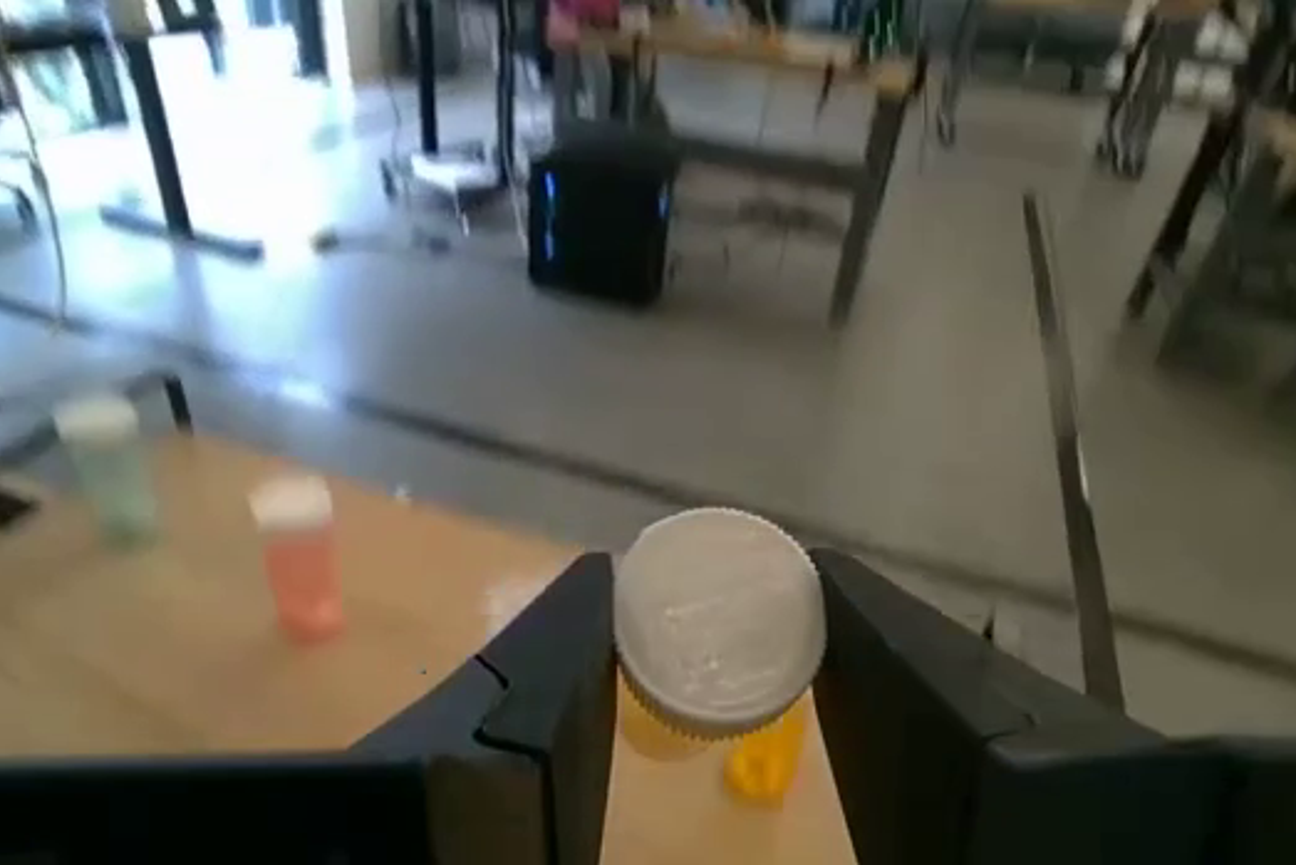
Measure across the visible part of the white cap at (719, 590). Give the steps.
Actual span ~ 2.6 cm
Endpoints: (719, 509), (719, 737)
Span in pixels = 737 - 509 = 228 px
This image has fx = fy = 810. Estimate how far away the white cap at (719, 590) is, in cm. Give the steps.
Depth = focal length * actual span / span in pixels = 810 * 2.6 / 228 = 9.2 cm
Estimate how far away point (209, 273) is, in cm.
284.7
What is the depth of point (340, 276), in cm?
293.9
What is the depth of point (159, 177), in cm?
301.3
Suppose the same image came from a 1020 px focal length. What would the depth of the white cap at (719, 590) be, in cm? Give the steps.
Depth = focal length * actual span / span in pixels = 1020 * 2.6 / 228 = 11.6 cm
